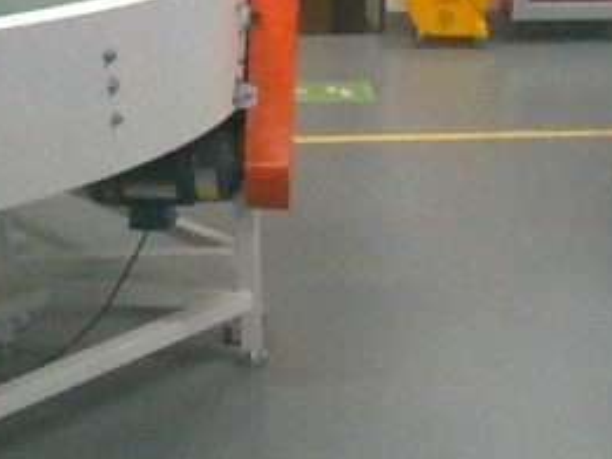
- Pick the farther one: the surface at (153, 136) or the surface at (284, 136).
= surface at (284, 136)
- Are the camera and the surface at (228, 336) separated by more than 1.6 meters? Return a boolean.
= True
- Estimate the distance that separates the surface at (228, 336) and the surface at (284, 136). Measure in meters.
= 0.62
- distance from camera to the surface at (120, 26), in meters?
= 1.37
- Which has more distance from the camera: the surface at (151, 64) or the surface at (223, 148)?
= surface at (223, 148)
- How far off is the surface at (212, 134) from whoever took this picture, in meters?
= 1.74
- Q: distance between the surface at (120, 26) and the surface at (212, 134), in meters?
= 0.40
